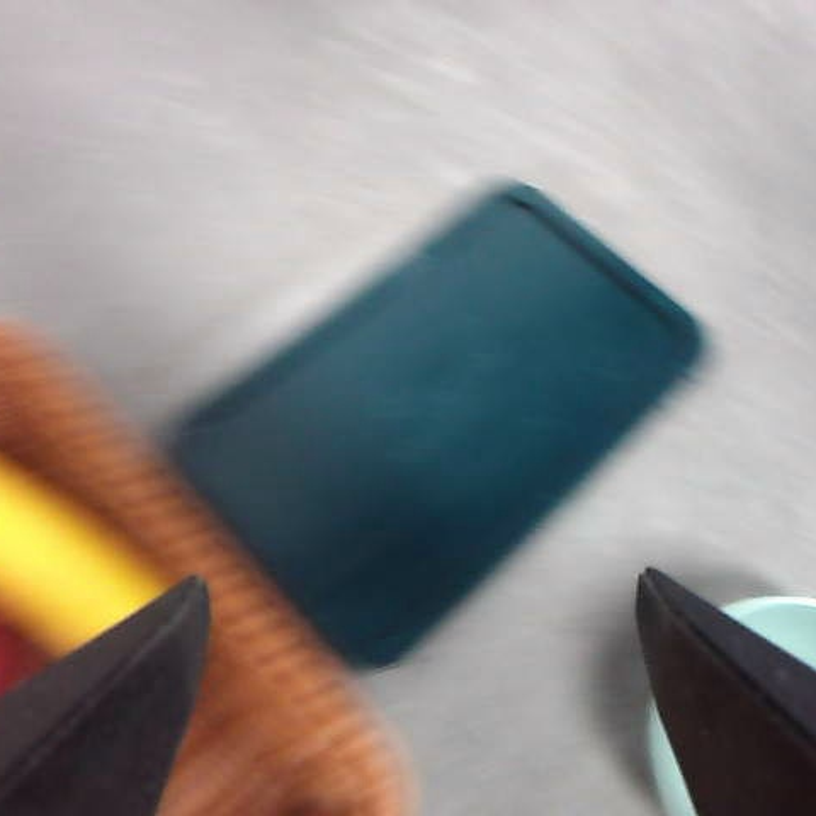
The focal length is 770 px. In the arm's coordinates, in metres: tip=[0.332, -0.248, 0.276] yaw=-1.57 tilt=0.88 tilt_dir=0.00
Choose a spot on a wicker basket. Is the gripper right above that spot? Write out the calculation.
Wicker basket: at (283, 740)
Spot straight below the gripper: (432, 759)
Gap right in the image ≈ -0.063 m
Gap up in the image ≈ 0.006 m
Image right, in the arm's axes = (cos(yaw), sin(yaw)) = (cos(-1.57), sin(-1.57)) = (0.001, -1.000)
Image up, in the arm's axes = (-sin(yaw), cos(yaw)) = (1.000, 0.001)
Move = gap right × image right + gap up × image up = -0.063 × (0.001, -1.000) + 0.006 × (1.000, 0.001) = (0.006, 0.063) m
New position = tip + move = (0.332, -0.248) + (0.006, 0.063) = (0.338, -0.185) m
Distance to move = √(0.006² + 0.063²) = 0.063 m
Lined up (within 0.02 m)? 0.063 ≥ 0.02, so no
